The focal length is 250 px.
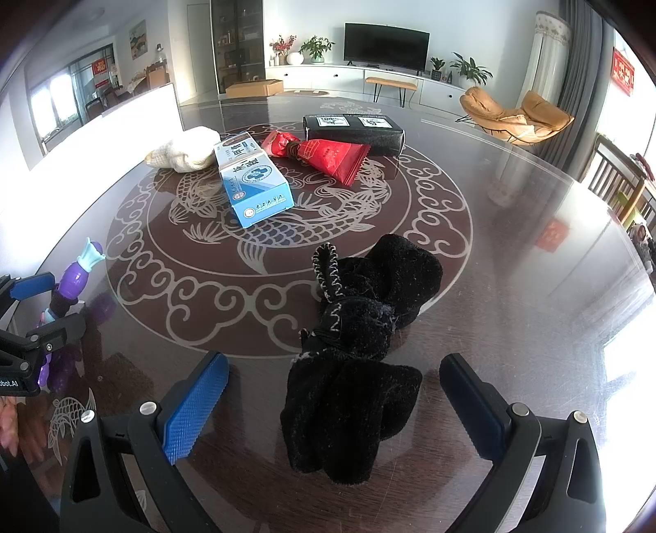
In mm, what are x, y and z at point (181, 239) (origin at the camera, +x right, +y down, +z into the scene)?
(-123, -34, 174)

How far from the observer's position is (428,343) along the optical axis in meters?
0.129

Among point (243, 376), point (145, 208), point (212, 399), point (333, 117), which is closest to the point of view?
point (212, 399)

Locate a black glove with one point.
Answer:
[360,348]

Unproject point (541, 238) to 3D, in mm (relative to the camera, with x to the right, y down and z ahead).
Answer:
(215, -45, 193)

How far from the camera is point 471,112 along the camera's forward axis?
1278mm

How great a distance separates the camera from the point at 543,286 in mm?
155

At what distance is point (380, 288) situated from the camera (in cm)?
11.5

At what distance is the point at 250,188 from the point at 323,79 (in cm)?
293.7

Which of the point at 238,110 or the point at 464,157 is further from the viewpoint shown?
the point at 238,110

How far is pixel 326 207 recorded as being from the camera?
0.637 ft

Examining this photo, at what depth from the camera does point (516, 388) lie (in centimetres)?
10.9

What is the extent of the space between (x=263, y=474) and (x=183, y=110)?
0.794 metres

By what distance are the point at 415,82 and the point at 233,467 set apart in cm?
283.4

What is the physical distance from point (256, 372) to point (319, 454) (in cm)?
5.9

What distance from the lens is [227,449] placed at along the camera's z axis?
0.092 metres

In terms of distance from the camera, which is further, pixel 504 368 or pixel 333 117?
pixel 333 117

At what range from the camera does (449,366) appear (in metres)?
0.101
